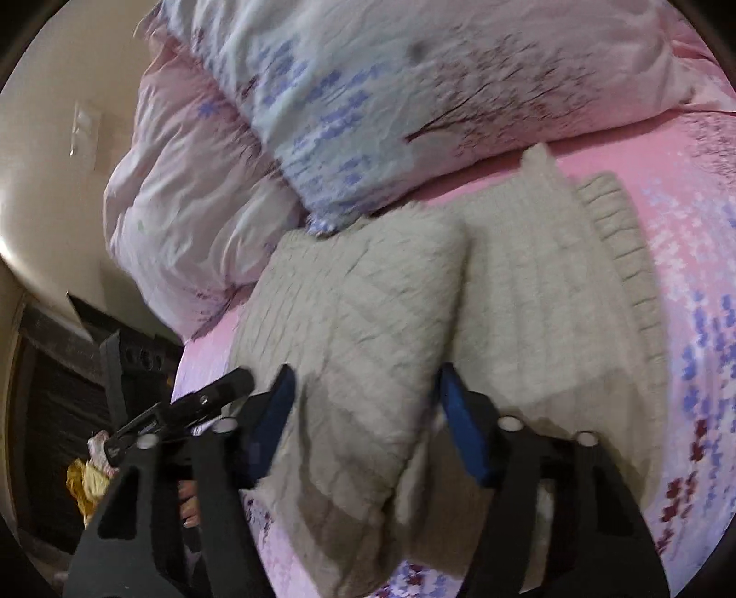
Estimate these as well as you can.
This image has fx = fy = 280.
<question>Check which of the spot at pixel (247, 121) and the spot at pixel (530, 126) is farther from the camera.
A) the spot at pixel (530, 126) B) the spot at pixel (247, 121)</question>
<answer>B)</answer>
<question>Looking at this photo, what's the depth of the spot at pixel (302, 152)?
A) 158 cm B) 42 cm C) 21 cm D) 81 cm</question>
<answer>C)</answer>
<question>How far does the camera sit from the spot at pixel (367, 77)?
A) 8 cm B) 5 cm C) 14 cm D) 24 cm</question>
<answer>C)</answer>
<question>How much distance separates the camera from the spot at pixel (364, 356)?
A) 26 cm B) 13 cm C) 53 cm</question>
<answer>B)</answer>
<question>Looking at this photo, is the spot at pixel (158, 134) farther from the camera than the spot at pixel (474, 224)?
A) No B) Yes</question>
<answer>B)</answer>
